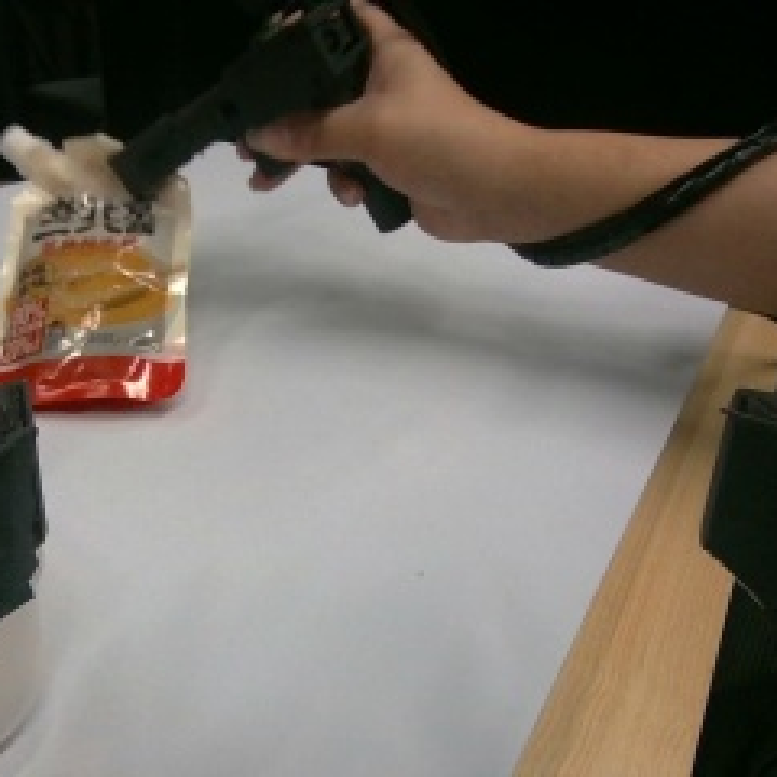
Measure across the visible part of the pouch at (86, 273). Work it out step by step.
True span ≈ 9.4 cm
Edge pixels: (1, 264), (184, 284)
Span in the image = sqrt((184 - 1)^2 + (284 - 264)^2) = 184 px
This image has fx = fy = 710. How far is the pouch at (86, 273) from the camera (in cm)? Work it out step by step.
Distance = focal length * true span / span in the image = 710 * 9.4 / 184 = 36.3 cm
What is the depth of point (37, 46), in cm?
228.8
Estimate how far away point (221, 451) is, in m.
0.288
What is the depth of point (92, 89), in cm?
178.0
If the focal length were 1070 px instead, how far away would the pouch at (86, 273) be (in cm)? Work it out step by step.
Distance = focal length * true span / span in the image = 1070 * 9.4 / 184 = 54.7 cm
